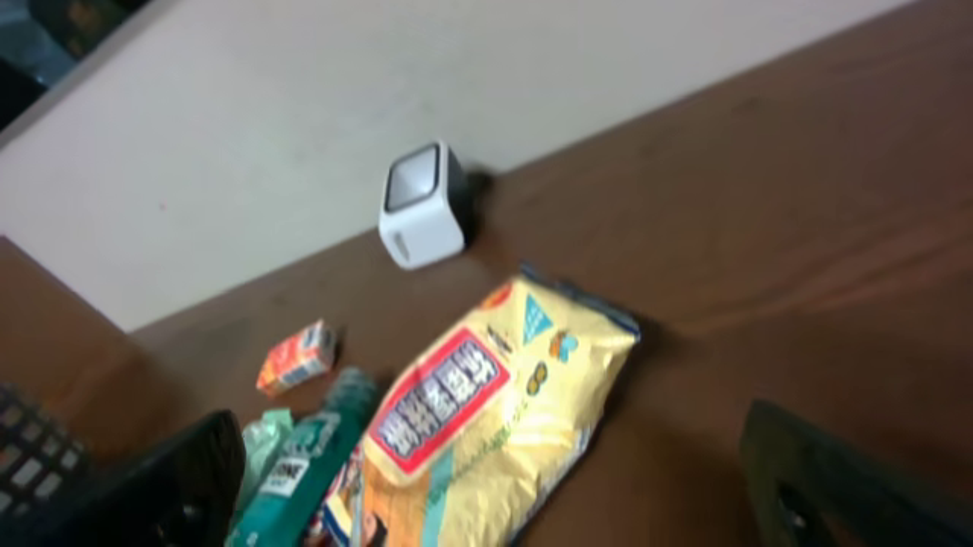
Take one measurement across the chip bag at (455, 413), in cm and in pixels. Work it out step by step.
Actual span ≈ 10.3 cm
Edges: (397, 380), (563, 475)
Apparent span = √((563 - 397)² + (475 - 380)²) = 191 px
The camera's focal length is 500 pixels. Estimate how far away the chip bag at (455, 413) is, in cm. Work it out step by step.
Depth = focal length · actual span / apparent span = 500 · 10.3 / 191 = 27.0 cm
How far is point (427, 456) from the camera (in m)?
0.26
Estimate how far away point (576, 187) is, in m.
0.51
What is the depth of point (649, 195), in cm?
43.3
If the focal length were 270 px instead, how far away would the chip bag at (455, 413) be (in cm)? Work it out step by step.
Depth = focal length · actual span / apparent span = 270 · 10.3 / 191 = 14.6 cm
